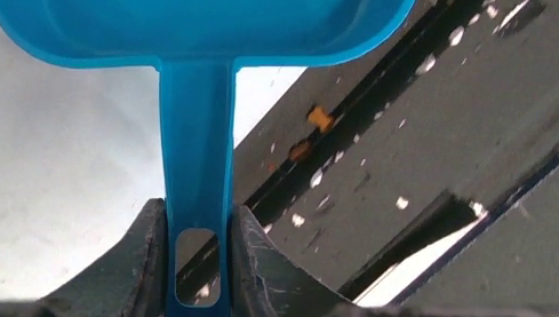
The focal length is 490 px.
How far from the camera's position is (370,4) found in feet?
0.489

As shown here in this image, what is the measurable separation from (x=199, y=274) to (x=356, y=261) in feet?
0.200

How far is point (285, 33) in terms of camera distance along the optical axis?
15.1 cm

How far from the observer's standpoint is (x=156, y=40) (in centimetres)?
14.7

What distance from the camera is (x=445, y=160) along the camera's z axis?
186 mm

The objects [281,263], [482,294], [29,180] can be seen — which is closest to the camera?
[281,263]

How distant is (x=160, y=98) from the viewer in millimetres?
132

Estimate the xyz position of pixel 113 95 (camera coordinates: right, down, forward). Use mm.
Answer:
(-59, -22, 168)

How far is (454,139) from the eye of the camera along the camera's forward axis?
184 millimetres

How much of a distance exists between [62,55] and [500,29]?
0.462 ft

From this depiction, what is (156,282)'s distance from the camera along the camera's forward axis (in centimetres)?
10.3

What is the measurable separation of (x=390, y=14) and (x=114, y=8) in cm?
8.0

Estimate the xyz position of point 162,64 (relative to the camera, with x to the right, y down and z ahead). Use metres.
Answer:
(-0.032, -0.026, 0.132)

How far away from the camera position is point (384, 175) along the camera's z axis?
0.186 m

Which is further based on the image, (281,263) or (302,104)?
(302,104)

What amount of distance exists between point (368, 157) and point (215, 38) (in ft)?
0.234

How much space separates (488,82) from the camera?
0.590ft

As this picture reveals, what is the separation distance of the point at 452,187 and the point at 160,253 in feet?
0.389

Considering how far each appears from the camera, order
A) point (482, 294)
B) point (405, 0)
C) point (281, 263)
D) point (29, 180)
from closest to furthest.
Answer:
point (281, 263), point (405, 0), point (29, 180), point (482, 294)

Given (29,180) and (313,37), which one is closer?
(313,37)

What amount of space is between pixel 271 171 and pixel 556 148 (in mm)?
101

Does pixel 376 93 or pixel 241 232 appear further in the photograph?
pixel 376 93

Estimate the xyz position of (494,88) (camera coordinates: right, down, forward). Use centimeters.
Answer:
(7.3, -2.4, 18.1)
